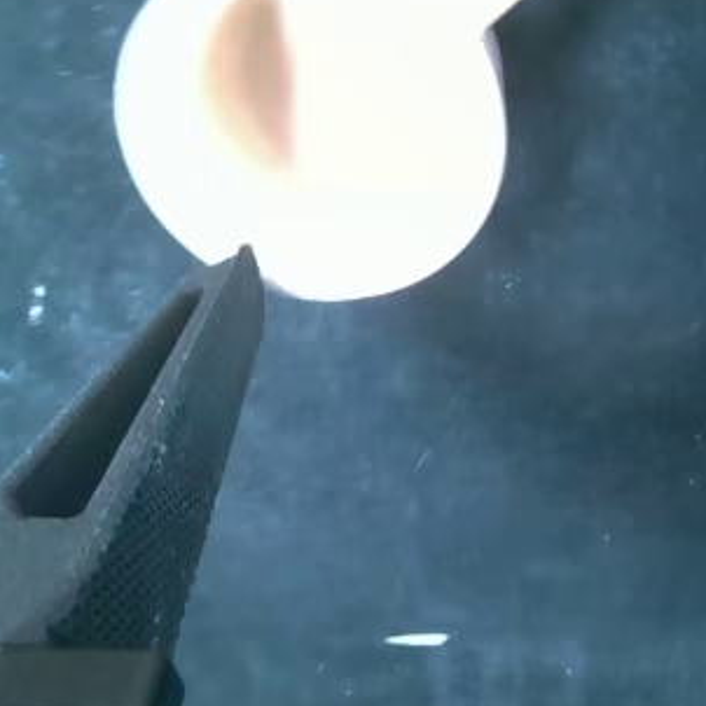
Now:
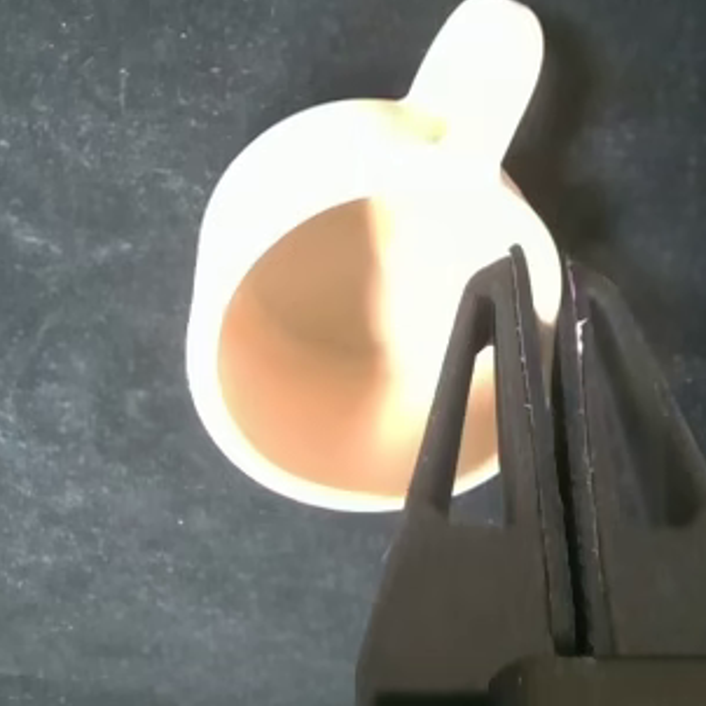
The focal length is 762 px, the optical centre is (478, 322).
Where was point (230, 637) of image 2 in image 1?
[270, 532]
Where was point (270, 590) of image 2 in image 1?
[310, 487]
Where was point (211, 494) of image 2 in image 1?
[264, 387]
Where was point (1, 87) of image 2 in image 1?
out of view
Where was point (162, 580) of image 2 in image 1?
hidden
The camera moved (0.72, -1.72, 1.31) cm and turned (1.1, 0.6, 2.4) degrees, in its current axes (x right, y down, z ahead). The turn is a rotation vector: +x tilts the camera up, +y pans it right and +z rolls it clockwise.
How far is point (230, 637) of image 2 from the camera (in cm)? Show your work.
Match in image 1: (270, 532)
Lens distortion: small
Corrected for the turn = (270, 532) rotated by (-1.1, -0.6, -2.4) degrees = (270, 557)
Shift in y = 557 − 637 = -80 px
Pixels from centre = 557 − 322 = 235 px
Depth = (focal length × move down − pixels from centre × move ahead) / shift = (762 × (-1.72) − 235 × 1.31) / (-80) = (-1310.64 − 307.85) / (-80) = -1618.49 / (-80) = 20.2 cm
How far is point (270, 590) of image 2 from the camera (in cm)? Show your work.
Match in image 1: (310, 487)
Lens distortion: small
Corrected for the turn = (310, 487) rotated by (-1.1, -0.6, -2.4) degrees = (308, 510)
Shift in y = 510 − 590 = -80 px
Pixels from centre = 510 − 322 = 188 px
Depth = (focal length × move down − pixels from centre × move ahead) / shift = (762 × (-1.72) − 188 × 1.31) / (-80) = (-1310.64 − 246.28) / (-80) = -1556.92 / (-80) = 19.5 cm
